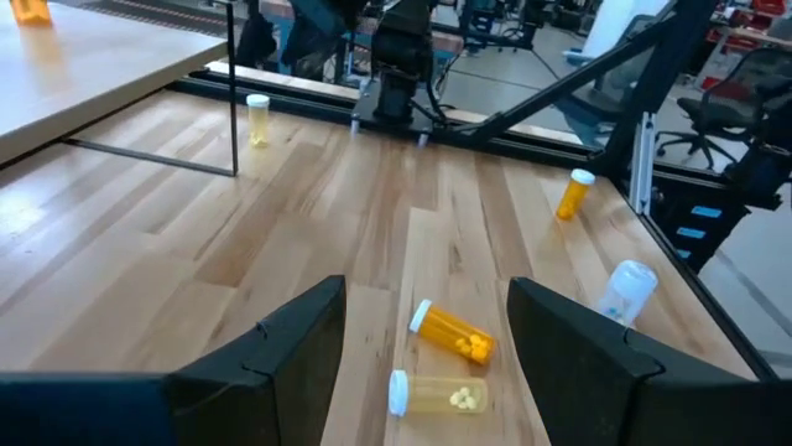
**If you faced the camera, which of your ears, left or right, would be nearer to the yellow bottle @ [582, 180]?**
left

**If image x increased to the left instead, would the x of the yellow bottle @ [582, 180] minus the x of the white cap @ [400, 384] be negative or positive?**
negative

**Suppose a radar at the camera lens pinged once. Would the echo off the white cap @ [400, 384] arrive before the echo off the yellow bottle @ [582, 180]?**
yes

**A rope from the camera is just long enough to reach the yellow bottle @ [582, 180]. Would it reach the white cap @ [400, 384] too?**
yes

